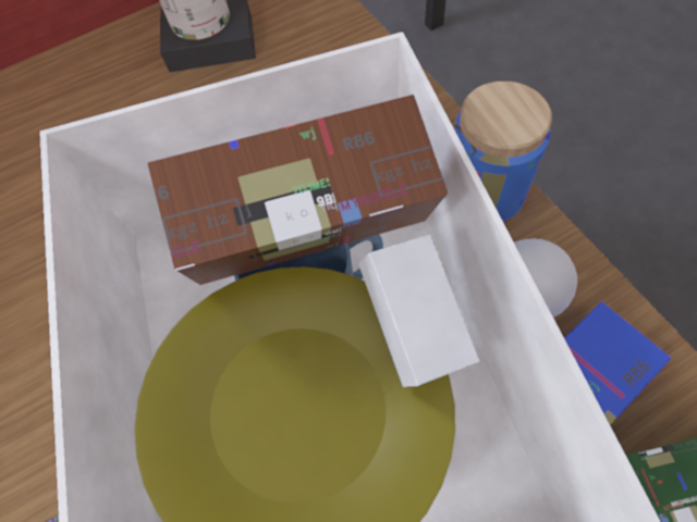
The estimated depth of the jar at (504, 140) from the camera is 0.444 m.
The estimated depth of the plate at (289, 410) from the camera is 0.355 m.
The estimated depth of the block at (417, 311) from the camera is 0.340 m.
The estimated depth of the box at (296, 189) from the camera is 0.346 m.
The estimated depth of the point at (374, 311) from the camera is 0.386 m.
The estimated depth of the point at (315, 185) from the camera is 0.347 m.
